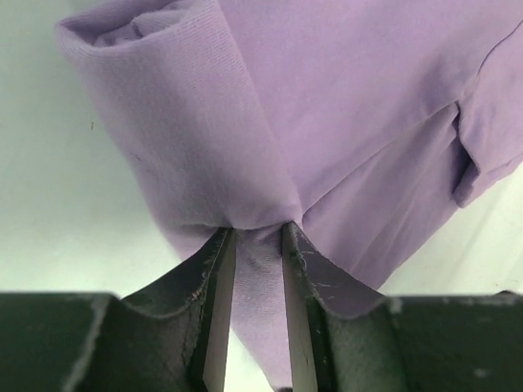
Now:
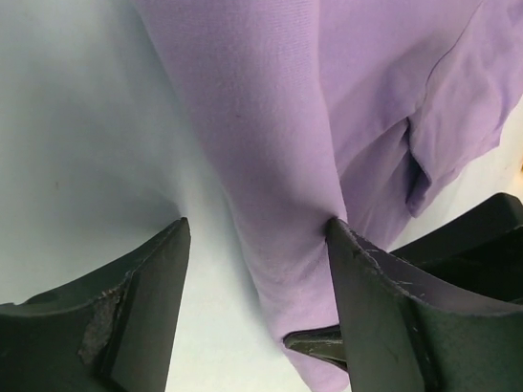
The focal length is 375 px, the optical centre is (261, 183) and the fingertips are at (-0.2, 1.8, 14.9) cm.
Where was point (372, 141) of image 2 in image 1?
[417, 125]
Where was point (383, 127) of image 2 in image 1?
[429, 112]
